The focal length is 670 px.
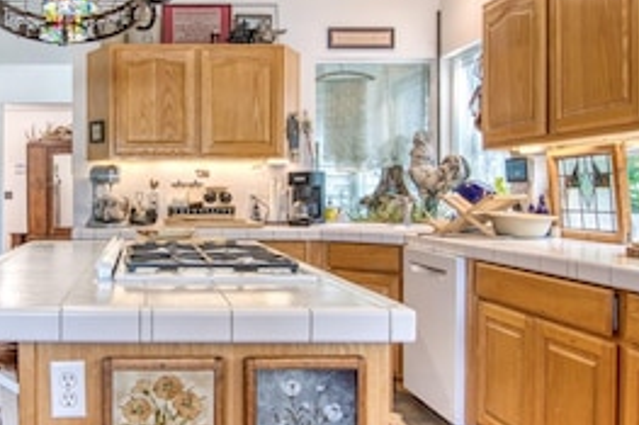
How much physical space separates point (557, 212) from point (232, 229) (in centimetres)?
175

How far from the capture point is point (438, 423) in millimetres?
3550

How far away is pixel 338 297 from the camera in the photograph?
143 centimetres

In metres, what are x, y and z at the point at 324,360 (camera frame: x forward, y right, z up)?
(1.31, 0.00, -0.28)

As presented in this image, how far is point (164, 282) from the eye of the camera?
4.88 ft

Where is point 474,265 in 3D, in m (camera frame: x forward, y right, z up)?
(3.13, 0.61, -0.23)

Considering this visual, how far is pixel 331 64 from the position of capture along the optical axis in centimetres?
487

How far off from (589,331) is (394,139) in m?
2.77

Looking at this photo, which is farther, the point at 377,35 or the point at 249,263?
the point at 377,35

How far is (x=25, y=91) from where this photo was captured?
7.07m

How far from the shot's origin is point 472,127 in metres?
4.69

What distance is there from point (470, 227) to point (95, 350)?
259cm

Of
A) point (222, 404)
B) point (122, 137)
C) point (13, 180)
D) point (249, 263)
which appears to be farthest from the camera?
point (13, 180)

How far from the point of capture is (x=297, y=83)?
4.68m

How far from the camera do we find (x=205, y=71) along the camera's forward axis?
4319 mm

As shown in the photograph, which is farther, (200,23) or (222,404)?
(200,23)

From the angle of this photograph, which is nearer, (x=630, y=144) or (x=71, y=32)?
(x=71, y=32)

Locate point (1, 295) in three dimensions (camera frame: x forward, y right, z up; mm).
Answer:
(1288, -659, -175)

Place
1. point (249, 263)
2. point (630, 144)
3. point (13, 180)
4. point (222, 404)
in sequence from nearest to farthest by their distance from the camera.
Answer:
point (222, 404) < point (249, 263) < point (630, 144) < point (13, 180)

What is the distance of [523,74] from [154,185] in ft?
7.70

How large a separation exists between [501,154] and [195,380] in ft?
11.2

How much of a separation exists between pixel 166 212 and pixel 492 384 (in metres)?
2.37

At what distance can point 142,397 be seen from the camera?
124 centimetres
